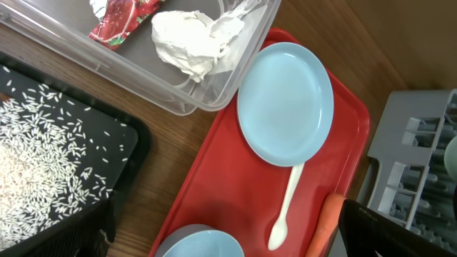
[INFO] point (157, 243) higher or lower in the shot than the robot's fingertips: lower
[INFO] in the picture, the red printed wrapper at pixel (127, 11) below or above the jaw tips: above
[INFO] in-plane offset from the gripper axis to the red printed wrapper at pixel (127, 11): left: 11cm, up: 8cm
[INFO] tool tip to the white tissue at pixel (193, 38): 20cm
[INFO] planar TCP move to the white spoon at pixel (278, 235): right: 8cm, down: 24cm
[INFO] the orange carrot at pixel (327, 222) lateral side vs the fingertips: right
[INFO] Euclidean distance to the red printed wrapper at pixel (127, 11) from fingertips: 24cm
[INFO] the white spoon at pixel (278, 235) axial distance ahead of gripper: 18cm
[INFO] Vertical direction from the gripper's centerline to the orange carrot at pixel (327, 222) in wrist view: down
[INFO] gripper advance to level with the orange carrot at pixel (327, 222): 21cm
